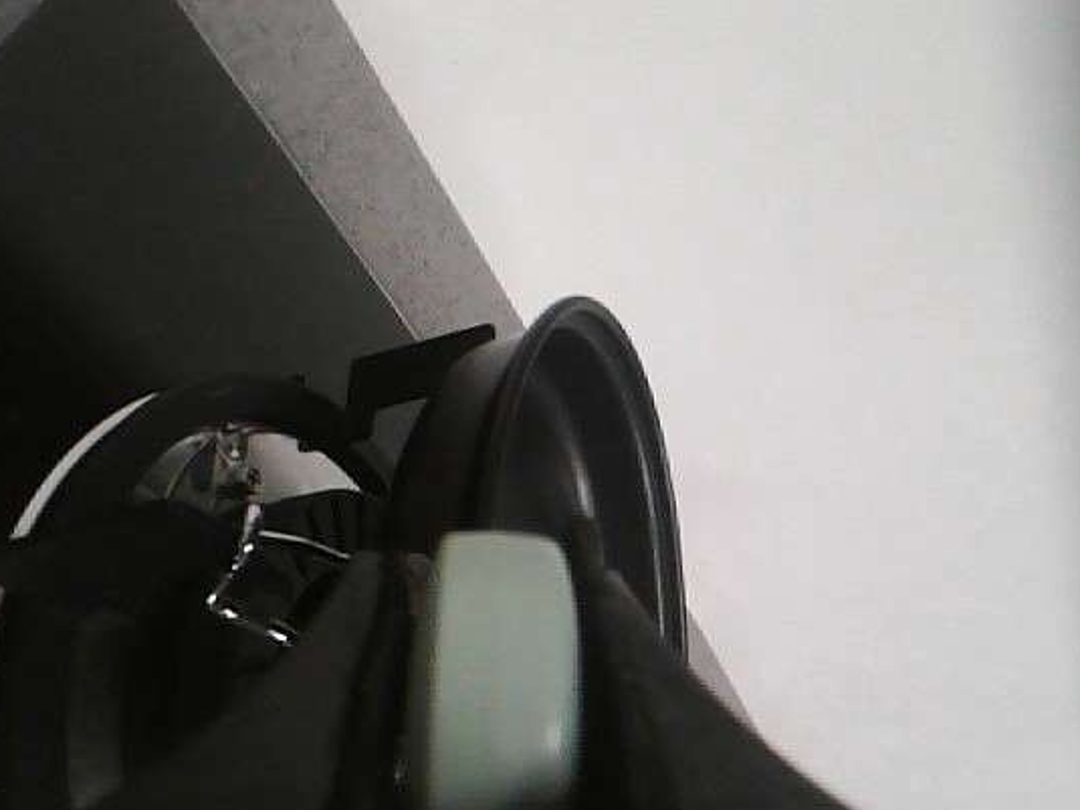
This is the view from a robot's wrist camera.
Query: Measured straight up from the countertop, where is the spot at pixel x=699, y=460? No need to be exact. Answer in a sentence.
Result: It's 4 centimetres up.
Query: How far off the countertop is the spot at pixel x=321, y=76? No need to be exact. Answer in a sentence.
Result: It's 0 centimetres up.
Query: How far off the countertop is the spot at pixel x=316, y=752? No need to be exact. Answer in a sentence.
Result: It's 13 centimetres up.
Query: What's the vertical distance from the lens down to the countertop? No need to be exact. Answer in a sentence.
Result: The camera is at 18 centimetres.
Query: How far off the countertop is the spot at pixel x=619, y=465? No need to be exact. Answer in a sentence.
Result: It's 8 centimetres up.
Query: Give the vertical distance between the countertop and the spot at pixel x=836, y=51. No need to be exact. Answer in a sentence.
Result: It's 17 centimetres up.
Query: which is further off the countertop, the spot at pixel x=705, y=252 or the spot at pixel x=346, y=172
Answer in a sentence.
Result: It's the spot at pixel x=705, y=252.
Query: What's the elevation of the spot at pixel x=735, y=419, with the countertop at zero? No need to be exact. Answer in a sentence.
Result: Its height is 7 centimetres.
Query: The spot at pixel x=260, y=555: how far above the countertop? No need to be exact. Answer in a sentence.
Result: It's 6 centimetres up.
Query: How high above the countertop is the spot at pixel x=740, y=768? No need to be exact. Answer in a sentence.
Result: It's 15 centimetres up.
